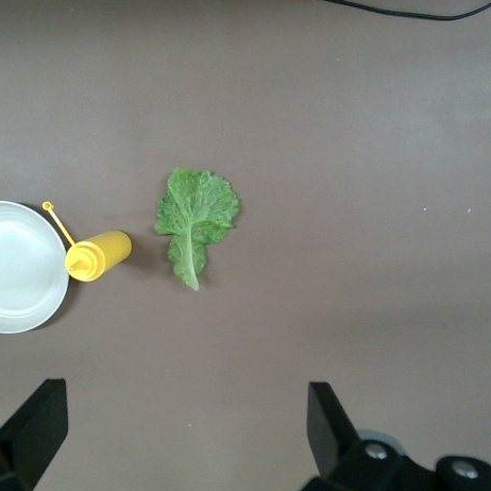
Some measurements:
What about the lettuce leaf, within 30 inches of the jaw tips?
Answer: yes
